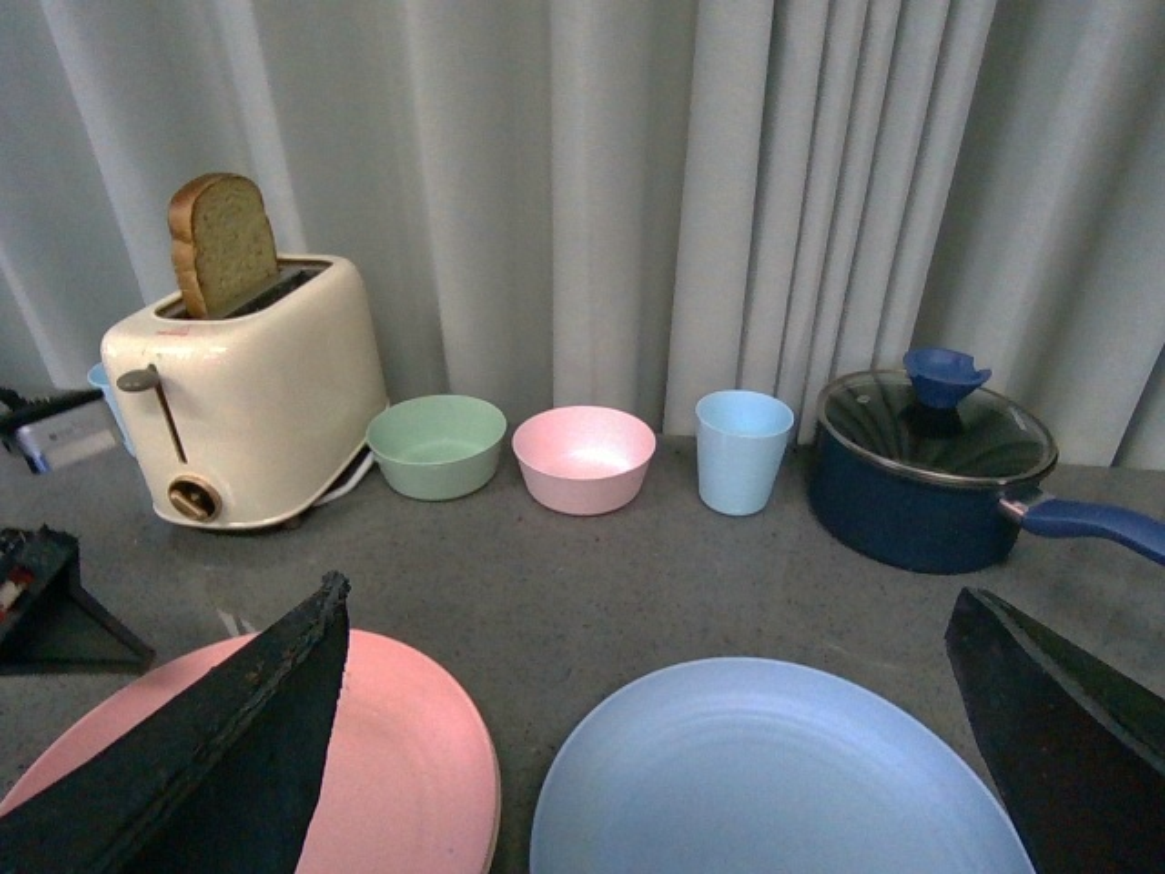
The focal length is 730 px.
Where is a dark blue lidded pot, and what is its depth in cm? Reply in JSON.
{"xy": [932, 465], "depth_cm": 48.4}
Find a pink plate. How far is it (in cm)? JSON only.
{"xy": [392, 756], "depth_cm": 37.6}
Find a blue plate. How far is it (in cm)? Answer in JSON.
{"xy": [783, 774], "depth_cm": 37.9}
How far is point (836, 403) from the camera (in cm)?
56.0
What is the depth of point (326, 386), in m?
0.57
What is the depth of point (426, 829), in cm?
34.1
